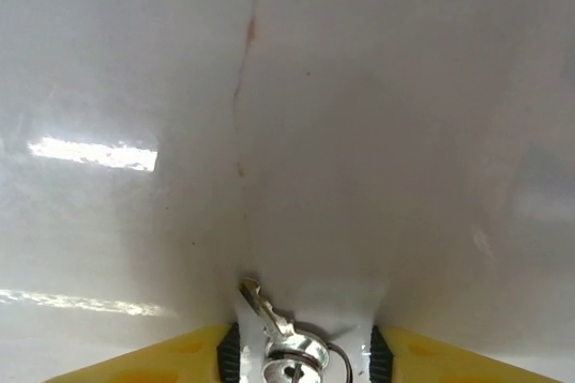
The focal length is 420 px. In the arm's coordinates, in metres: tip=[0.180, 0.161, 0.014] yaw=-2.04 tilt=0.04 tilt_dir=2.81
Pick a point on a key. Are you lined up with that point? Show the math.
Key: at (298, 348)
Going straight down, the gripper lands at: (305, 346)
Error right in the picture ≈ -0.001 m
Error up in the picture ≈ 0.000 m
Picture right, in the arm's axes = (cos(yaw), sin(yaw)) = (cos(-2.04), sin(-2.04)) = (-0.452, -0.892)
Picture up, in the arm's axes = (-sin(yaw), cos(yaw)) = (0.892, -0.452)
Move = error right · picture right + error up · picture up = -0.001 · (-0.452, -0.892) + 0.000 · (0.892, -0.452) = (0.000, 0.001) m
Goal = tip + move = (0.180, 0.161) + (0.000, 0.001) = (0.180, 0.162) m
Length of the move = √(0.000² + 0.001²) = 0.001 m
Lined up (within 0.02 m)? 0.001 < 0.02, so yes
